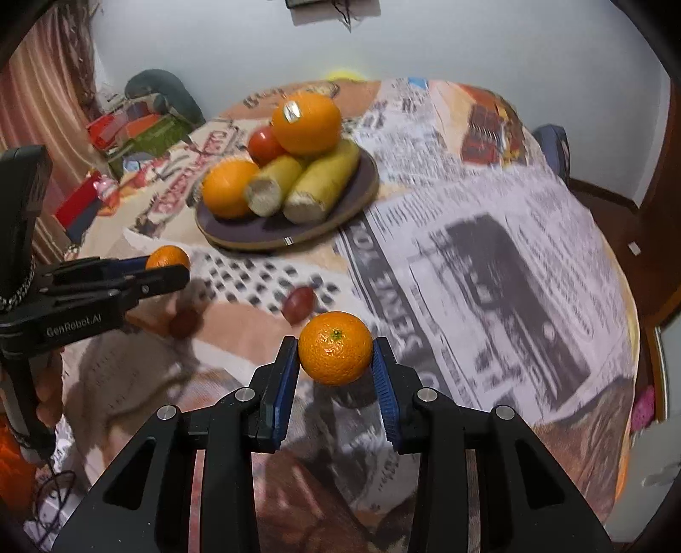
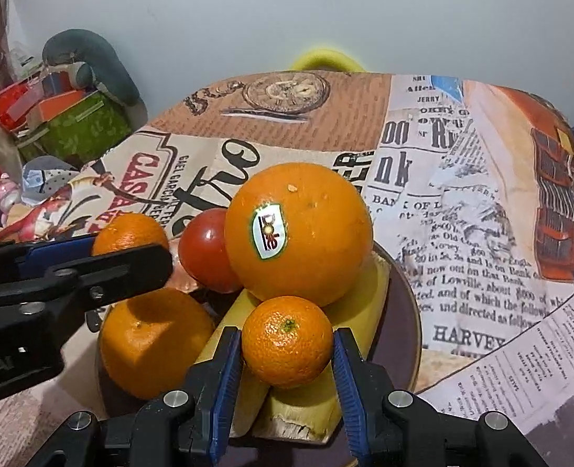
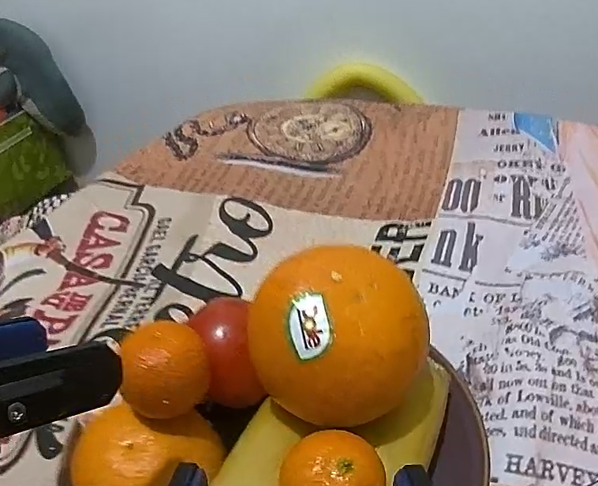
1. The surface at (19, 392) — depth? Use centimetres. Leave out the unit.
9.9
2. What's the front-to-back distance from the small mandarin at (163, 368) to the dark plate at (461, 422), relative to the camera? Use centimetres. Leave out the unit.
3.4
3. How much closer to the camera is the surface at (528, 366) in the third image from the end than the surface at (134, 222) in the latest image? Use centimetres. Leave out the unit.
29.3
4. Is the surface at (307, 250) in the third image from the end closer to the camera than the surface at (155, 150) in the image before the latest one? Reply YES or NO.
YES
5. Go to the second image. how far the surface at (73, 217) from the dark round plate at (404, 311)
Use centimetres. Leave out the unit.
34.4
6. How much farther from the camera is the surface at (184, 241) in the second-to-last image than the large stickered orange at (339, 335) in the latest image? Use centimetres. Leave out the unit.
2.6
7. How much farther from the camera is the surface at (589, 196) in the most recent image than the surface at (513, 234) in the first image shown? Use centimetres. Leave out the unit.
15.9
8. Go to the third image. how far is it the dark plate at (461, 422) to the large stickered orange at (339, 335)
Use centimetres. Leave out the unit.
8.9
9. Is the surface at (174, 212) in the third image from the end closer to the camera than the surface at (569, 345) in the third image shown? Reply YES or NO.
NO
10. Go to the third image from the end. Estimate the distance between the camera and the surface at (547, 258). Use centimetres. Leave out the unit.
17.0
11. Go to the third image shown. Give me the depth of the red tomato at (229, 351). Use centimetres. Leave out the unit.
18.8
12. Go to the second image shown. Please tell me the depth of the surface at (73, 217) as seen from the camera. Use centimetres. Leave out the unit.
31.1
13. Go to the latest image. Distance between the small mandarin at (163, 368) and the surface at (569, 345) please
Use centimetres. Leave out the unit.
21.1
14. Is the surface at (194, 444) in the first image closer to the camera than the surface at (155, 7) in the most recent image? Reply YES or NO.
YES
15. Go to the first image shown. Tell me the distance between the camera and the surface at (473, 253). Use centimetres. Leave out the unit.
18.6
